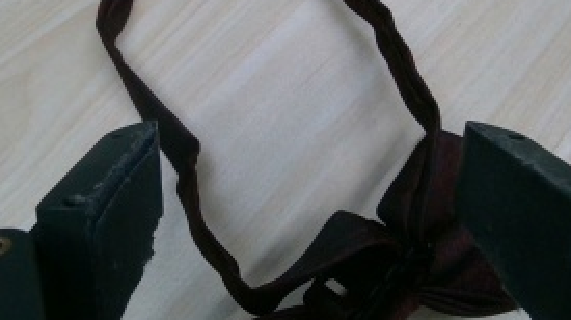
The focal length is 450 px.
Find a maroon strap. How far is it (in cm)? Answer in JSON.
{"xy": [360, 250], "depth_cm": 10.7}
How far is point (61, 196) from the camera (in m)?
0.07
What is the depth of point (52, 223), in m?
0.07
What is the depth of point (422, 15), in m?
0.17
